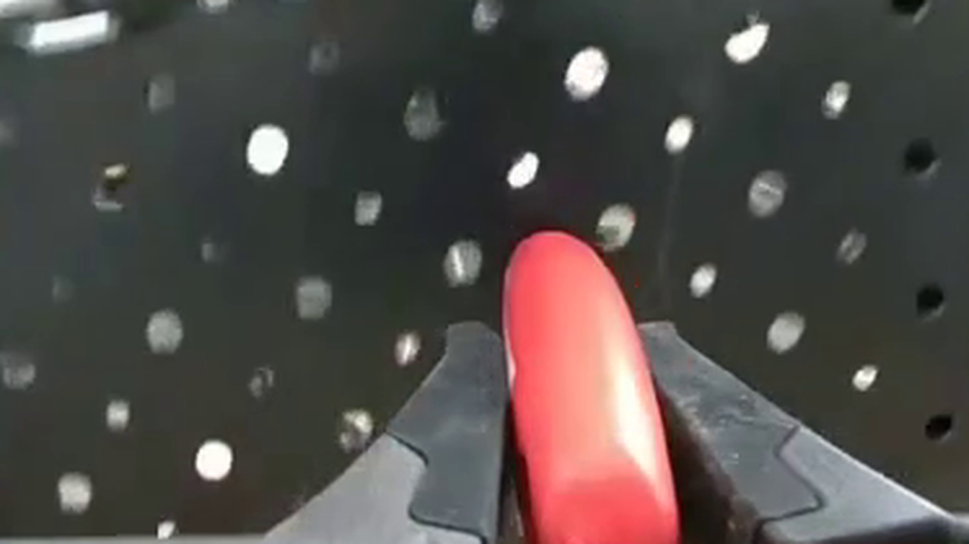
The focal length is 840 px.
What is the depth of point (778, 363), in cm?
16.4
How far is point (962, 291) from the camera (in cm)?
15.8
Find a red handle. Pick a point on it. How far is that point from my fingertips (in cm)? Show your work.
Where the fingertips would meet: at (565, 360), depth ≈ 10.9 cm
Red handle: at (604, 534), depth ≈ 7.2 cm
Forward = object depth - fingertip depth = 7.2 - 10.9 = -3.7 cm
Right of the fingertips ≈ 0.0 cm
Down from the fingertips ≈ 0.9 cm
Total distance = sqrt(forward^2 + right^2 + down^2) = sqrt((-3.7)^2 + 0.0^2 + 0.9^2) = 3.8 cm
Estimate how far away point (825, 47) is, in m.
0.15
